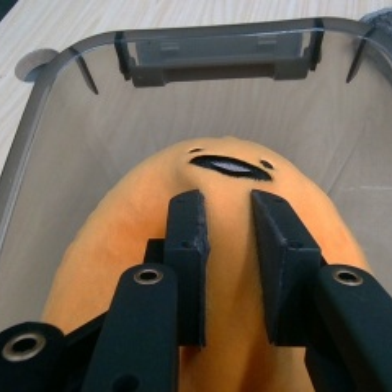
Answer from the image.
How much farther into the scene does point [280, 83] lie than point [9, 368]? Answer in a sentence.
The difference in camera distance, point [280, 83] minus point [9, 368], is 0.132 m.
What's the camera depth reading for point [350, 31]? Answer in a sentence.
The camera sees point [350, 31] at a depth of 0.158 m.
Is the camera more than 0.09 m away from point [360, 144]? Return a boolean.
True
